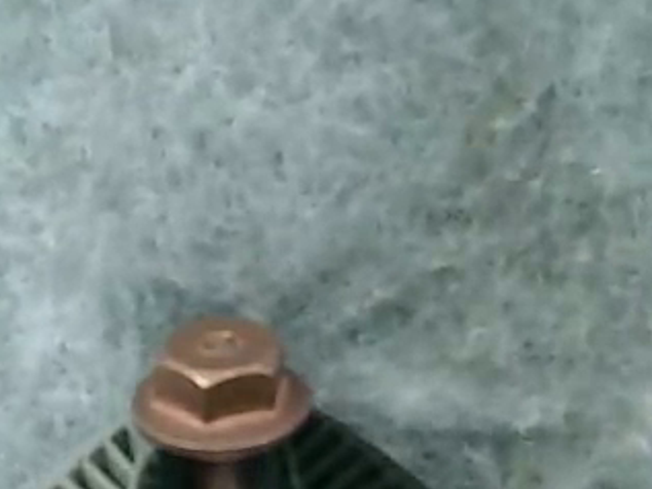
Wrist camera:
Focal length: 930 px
[request] what is distance of the copper bolt seen at (x=221, y=387) to the camera
Round it. Reply in plain English.
[reply] The copper bolt seen at (x=221, y=387) is at a depth of 11 centimetres.
[request] Need depth of pixel (x=529, y=399) from the camera. Round it. Reply in plain English.
[reply] Pixel (x=529, y=399) has a depth from the camera of 14 centimetres.
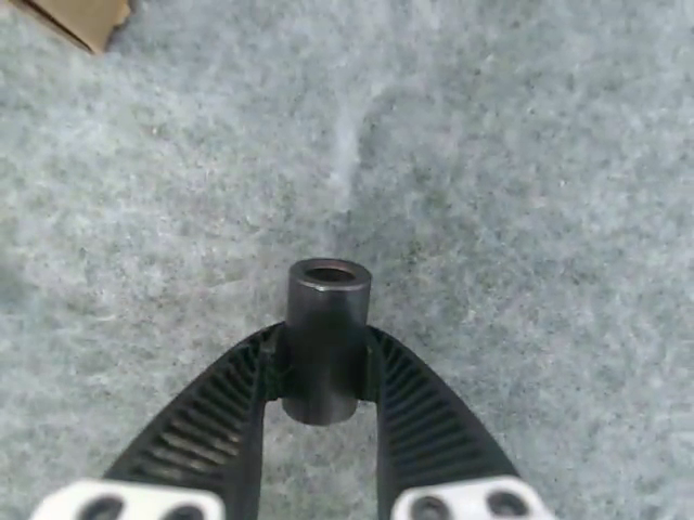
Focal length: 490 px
[request] what is distance of the upright dark sleeve seen at (x=326, y=326) to the camera
Round it. Reply in plain English.
[reply] The upright dark sleeve seen at (x=326, y=326) is at a depth of 11 centimetres.
[request] Need depth of pixel (x=564, y=80) from the camera. Round it. Reply in plain English.
[reply] Pixel (x=564, y=80) has a depth from the camera of 14 centimetres.
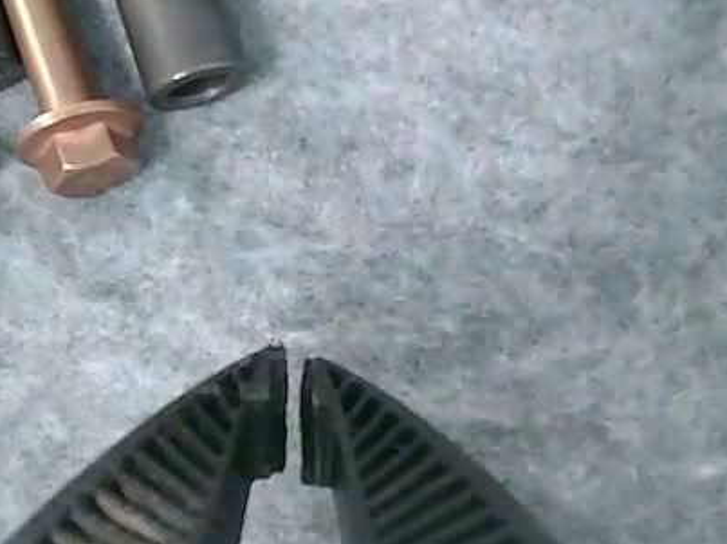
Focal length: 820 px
[request] what is distance of the bolt seen at (x=36, y=4) to the camera
Round it. Reply in plain English.
[reply] The bolt seen at (x=36, y=4) is at a depth of 14 centimetres.
[request] Need depth of pixel (x=215, y=137) from the camera. Round it. Reply in plain English.
[reply] Pixel (x=215, y=137) has a depth from the camera of 15 centimetres.
